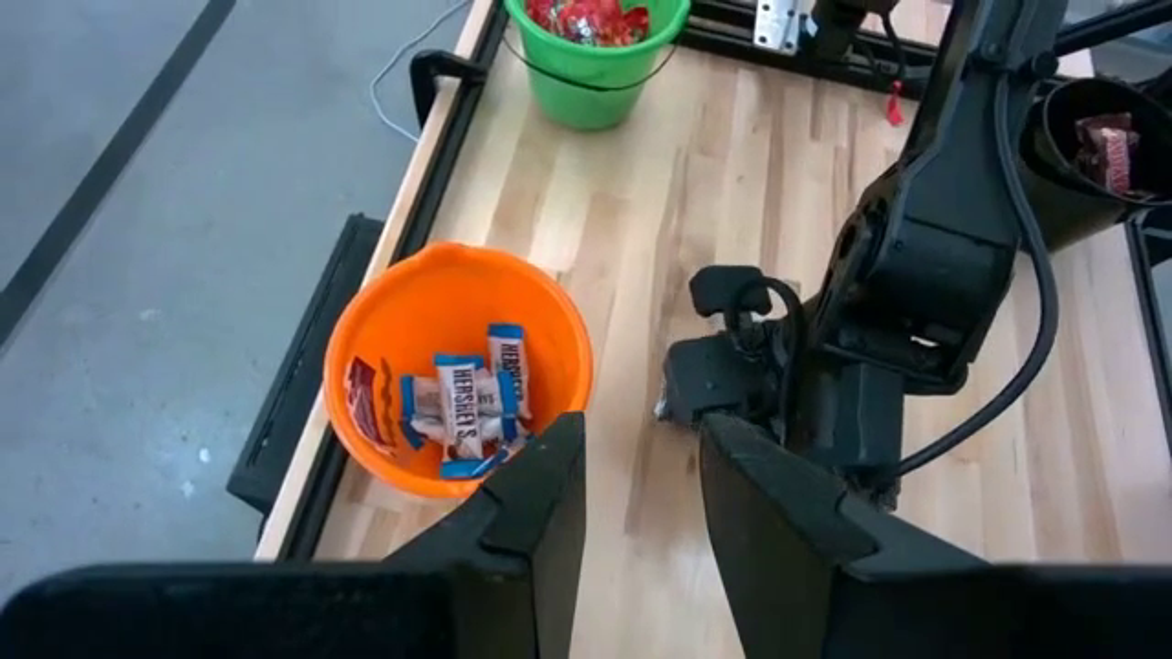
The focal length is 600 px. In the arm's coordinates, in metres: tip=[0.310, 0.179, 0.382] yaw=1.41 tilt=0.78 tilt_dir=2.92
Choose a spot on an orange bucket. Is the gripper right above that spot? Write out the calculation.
Orange bucket: pixel (458, 394)
Spot straight below the gripper: (576, 569)
Gap right in the image ≈ -0.091 m
Gap up in the image ≈ 0.118 m
Image right, in the arm's axes = (cos(yaw), sin(yaw)) = (cos(1.41), sin(1.41)) = (0.160, 0.987)
Image up, in the arm's axes = (-sin(yaw), cos(yaw)) = (-0.987, 0.160)
Move = gap right × image right + gap up × image up = -0.091 × (0.160, 0.987) + 0.118 × (-0.987, 0.160) = (-0.131, -0.071) m
Goal = tip + move = (0.310, 0.179) + (-0.131, -0.071) = (0.179, 0.108) m
Length of the move = √((-0.131)² + (-0.071)²) = 0.149 m
Lined up (within 0.02 m)? 0.149 ≥ 0.02, so no
